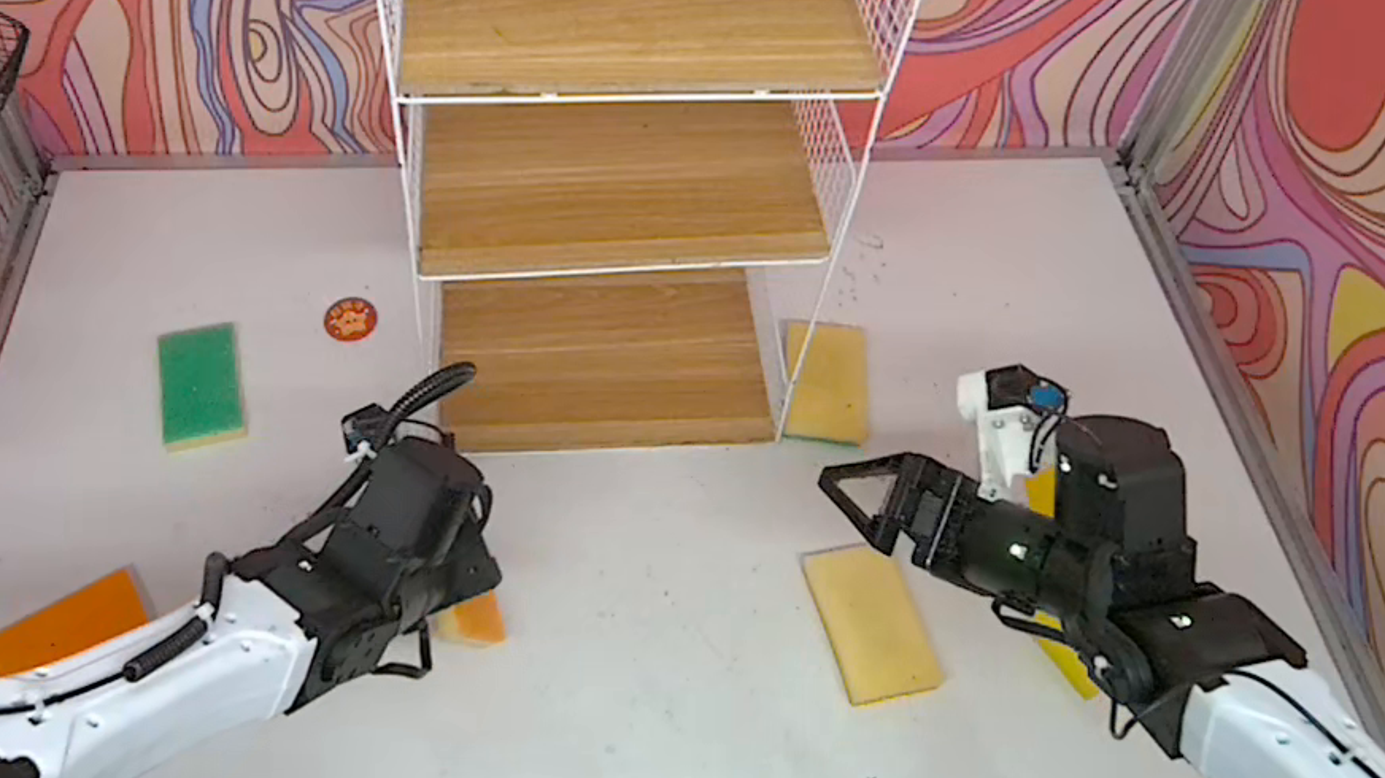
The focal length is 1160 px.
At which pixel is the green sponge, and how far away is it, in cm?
(199, 367), 104.8 cm
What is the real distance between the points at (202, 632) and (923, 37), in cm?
93.1
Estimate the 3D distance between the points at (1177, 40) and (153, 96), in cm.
105.7
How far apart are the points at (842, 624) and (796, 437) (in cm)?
17.4
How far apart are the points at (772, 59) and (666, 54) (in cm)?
6.7
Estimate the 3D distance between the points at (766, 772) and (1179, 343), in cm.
59.3
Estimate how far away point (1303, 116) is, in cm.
105.0
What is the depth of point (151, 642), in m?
0.53
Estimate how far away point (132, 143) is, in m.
1.25
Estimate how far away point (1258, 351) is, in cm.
109.3
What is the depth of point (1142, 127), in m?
1.25
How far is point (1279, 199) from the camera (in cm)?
106.8
